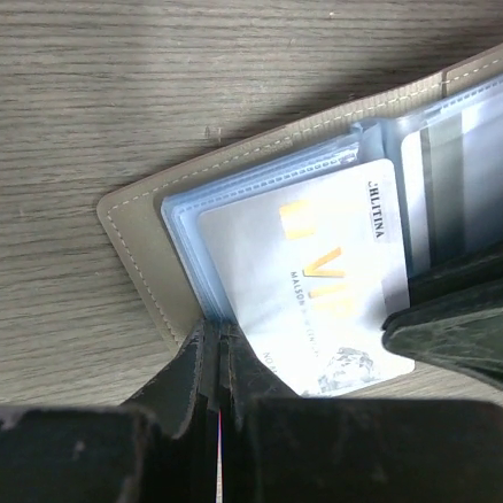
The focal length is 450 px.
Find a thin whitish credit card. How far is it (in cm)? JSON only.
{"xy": [309, 253], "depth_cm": 13.0}
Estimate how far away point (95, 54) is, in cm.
11.0
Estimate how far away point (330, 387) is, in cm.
16.4
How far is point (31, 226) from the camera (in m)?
0.12
